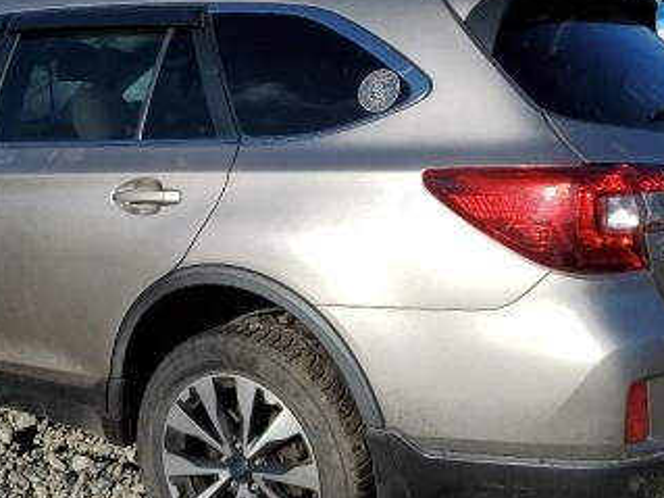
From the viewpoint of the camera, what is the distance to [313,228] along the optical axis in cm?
272

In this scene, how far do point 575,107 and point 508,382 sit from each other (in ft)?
2.45

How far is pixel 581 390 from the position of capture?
2.50 meters

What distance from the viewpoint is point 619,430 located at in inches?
100

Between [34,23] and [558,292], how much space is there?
2034mm

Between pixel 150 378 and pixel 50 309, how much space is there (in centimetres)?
40

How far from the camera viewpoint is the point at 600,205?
2.54m

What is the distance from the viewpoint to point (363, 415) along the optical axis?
107 inches

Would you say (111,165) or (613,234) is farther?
(111,165)

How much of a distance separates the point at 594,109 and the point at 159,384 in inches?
55.2

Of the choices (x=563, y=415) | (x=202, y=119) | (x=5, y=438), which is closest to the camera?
(x=563, y=415)

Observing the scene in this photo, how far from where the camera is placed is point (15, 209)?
327 cm

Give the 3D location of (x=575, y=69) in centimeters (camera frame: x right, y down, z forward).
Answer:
(65, -48, 294)

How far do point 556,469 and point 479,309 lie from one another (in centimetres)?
42

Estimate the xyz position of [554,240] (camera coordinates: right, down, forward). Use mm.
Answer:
(508, -19, 2524)

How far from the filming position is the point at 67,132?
11.0 ft

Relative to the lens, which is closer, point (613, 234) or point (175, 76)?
point (613, 234)

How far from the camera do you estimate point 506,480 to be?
2623mm

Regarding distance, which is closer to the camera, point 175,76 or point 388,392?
point 388,392

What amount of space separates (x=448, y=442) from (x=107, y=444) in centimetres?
184

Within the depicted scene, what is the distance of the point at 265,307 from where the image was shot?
2.96 metres

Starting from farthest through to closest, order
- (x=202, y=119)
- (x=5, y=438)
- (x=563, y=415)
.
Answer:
(x=5, y=438) → (x=202, y=119) → (x=563, y=415)

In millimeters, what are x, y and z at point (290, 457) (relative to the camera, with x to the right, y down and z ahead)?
(-113, 561, 2881)
